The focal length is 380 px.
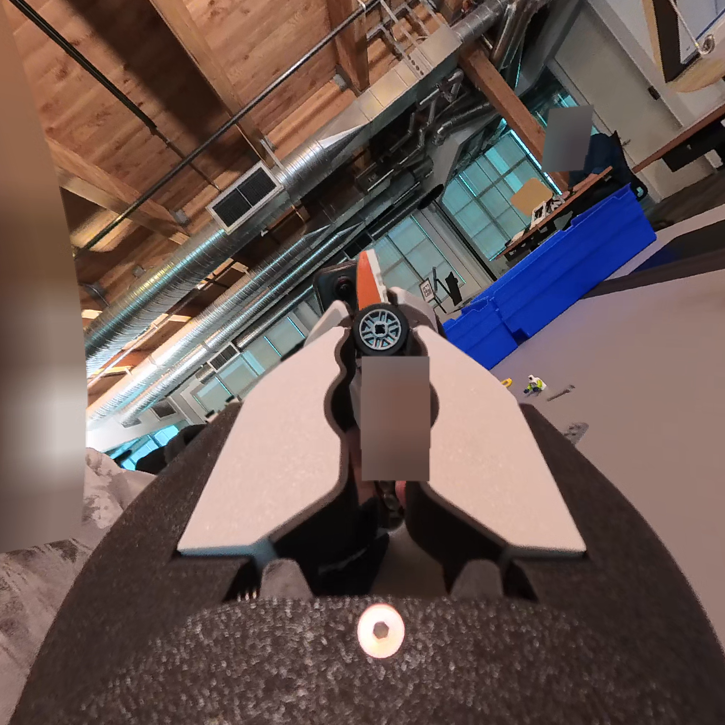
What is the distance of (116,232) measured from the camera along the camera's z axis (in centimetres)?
377.6

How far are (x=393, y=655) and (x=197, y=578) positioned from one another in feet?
0.105

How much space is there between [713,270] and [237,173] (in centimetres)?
472.4

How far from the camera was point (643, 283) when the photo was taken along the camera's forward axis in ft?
1.575

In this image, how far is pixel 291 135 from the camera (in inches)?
165.56

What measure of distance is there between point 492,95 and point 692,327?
4.906 metres

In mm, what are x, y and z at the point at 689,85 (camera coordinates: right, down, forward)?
(269, -227, 301)

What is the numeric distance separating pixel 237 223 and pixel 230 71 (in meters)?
1.197

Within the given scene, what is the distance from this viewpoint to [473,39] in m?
3.777

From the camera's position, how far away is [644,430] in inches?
9.52

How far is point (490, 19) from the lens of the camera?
3687mm

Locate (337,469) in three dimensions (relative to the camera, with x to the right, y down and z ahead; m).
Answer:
(-0.005, 0.022, 0.077)

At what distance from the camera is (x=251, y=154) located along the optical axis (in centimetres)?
422.1

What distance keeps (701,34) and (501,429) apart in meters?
0.386

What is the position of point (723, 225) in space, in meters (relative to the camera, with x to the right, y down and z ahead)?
(0.453, -0.171, 0.457)

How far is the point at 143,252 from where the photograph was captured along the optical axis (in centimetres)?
434.1

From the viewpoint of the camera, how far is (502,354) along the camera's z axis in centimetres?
65.2

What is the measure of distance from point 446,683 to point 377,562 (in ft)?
1.085
